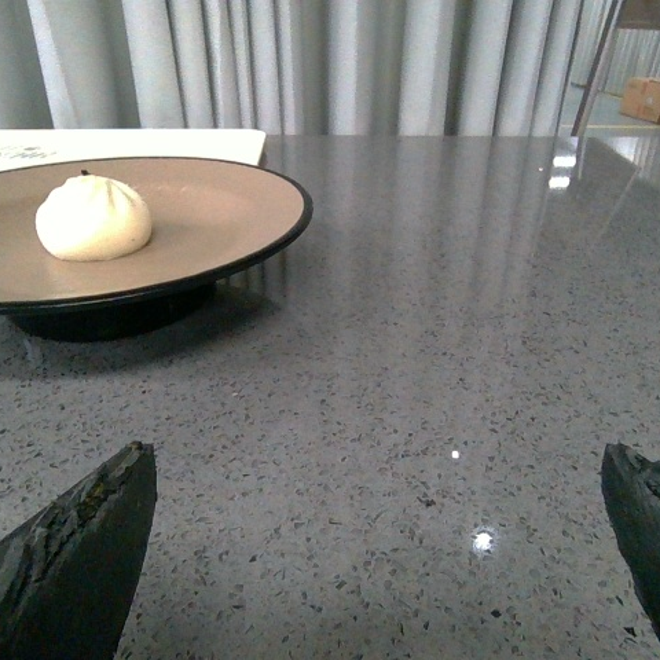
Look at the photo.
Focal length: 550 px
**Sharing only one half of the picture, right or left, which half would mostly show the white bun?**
Left

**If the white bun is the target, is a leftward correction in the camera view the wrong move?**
No

